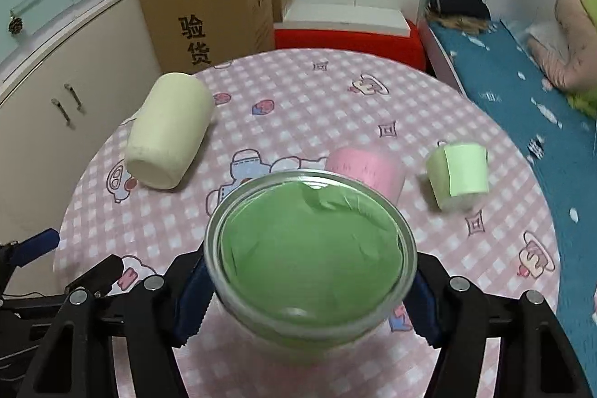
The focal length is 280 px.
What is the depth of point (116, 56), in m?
0.80
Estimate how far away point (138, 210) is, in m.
0.25
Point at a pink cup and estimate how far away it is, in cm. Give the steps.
Position in the image: (375, 167)
Edges: (335, 149), (403, 184)
Size in the image = sqrt((403 - 335)^2 + (184 - 149)^2) = 76 px
True size ≈ 6.0 cm
Depth = focal length * true size / size in the image = 280 * 6.0 / 76 = 22.1 cm
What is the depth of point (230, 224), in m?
0.09
